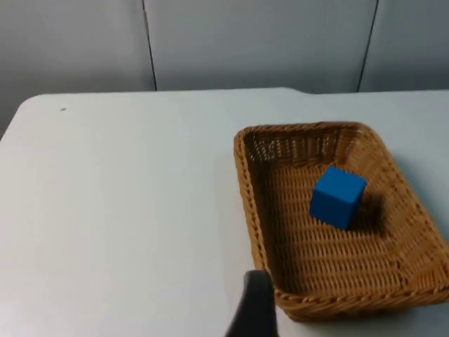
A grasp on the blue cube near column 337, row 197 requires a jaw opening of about 2.1 inches.
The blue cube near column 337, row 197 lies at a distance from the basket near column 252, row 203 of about 4.0 inches.
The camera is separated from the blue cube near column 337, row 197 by 20.0 inches.
